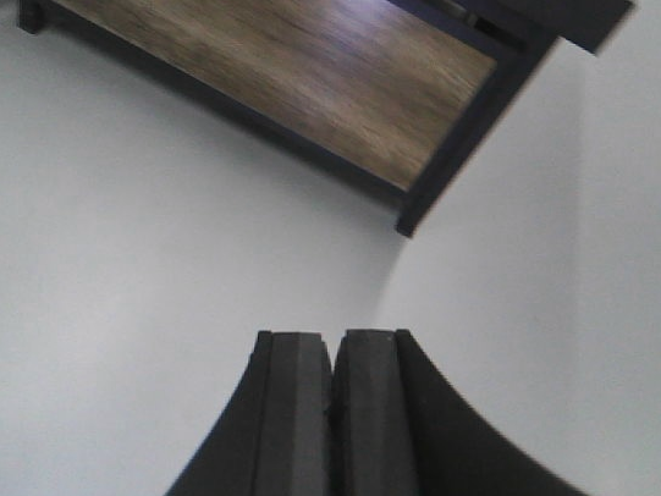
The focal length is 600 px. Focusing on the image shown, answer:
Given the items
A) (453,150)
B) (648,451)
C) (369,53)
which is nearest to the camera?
(369,53)

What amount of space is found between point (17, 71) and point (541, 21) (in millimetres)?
1093

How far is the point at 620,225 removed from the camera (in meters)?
1.893

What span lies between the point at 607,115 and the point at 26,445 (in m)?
2.231

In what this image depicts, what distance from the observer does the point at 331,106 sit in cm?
128.5

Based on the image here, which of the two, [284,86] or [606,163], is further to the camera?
[606,163]

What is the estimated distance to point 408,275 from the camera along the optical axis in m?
1.415

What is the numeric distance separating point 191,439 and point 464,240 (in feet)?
2.839

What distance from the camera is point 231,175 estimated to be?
1.390 meters

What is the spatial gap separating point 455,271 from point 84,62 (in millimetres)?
1020

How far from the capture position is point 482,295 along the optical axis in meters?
1.471

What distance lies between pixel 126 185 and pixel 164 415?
0.492m

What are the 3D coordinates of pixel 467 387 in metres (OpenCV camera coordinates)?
(0.286, 0.291, 1.280)

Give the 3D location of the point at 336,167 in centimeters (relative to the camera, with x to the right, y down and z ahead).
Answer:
(1.6, -20.6, 153.1)

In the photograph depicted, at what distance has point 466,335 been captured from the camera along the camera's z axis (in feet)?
4.511

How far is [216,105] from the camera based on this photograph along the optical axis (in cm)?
147.3

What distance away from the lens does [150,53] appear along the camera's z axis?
1333 mm

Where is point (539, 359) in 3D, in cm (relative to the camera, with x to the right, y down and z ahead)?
(48.3, 25.8, 141.8)

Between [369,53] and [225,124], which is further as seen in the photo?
[225,124]

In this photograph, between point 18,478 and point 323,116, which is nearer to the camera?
point 18,478

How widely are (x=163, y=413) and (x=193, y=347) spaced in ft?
0.425

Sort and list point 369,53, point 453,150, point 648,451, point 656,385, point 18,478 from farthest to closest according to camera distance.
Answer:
point 656,385
point 648,451
point 453,150
point 369,53
point 18,478

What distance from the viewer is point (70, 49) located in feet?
4.672
